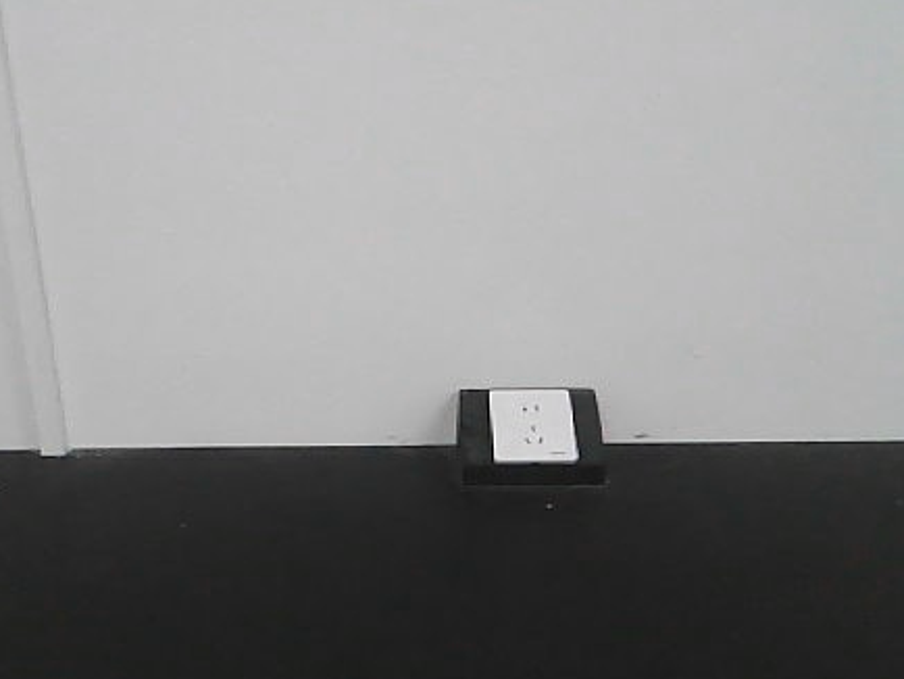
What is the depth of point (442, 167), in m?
1.00
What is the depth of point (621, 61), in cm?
96.5
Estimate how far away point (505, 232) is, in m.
1.03
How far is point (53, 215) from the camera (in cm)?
101.5
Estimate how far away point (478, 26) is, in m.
0.95
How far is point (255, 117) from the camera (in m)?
0.98
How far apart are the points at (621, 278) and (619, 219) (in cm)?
5.9
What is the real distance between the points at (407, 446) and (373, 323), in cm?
14.4
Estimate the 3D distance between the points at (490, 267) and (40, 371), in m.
0.48
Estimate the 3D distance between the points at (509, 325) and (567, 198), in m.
0.14
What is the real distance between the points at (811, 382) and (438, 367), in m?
0.41
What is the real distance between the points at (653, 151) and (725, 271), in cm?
15.1
